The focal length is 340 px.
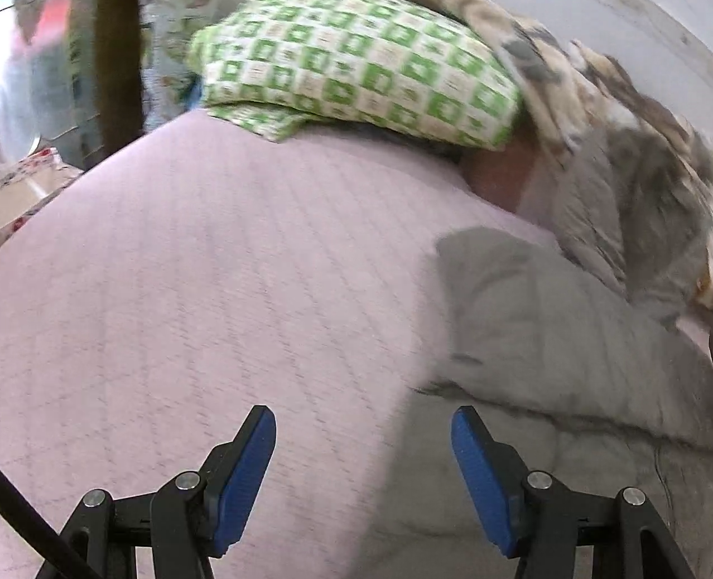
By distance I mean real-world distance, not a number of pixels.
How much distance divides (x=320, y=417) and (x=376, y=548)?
0.301ft

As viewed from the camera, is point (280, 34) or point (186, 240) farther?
point (280, 34)

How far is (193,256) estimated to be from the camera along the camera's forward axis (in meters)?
0.285

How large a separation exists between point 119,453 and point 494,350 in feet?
0.813

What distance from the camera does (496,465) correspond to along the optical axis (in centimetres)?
7.5

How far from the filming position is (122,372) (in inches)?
7.57

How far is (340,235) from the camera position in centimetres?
34.2

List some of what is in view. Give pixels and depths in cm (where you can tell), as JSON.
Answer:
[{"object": "gray coat", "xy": [562, 396], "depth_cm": 19.3}, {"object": "bed", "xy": [172, 285], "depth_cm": 25.6}, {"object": "black cable", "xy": [4, 502]}]

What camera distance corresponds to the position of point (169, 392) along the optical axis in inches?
7.56

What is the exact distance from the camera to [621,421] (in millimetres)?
192

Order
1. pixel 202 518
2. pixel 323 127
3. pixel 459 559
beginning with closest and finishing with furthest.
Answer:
1. pixel 202 518
2. pixel 459 559
3. pixel 323 127

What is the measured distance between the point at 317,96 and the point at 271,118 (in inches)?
3.40

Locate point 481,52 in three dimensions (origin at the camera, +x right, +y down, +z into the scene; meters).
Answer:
(0.166, -0.331, 0.367)

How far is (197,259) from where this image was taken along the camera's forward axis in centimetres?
28.3

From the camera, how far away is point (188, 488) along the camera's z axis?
6.5cm

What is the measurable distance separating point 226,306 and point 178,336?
0.147ft

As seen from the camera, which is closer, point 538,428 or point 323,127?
point 538,428

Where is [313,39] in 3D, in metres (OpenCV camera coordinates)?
(-0.063, -0.364, 0.399)
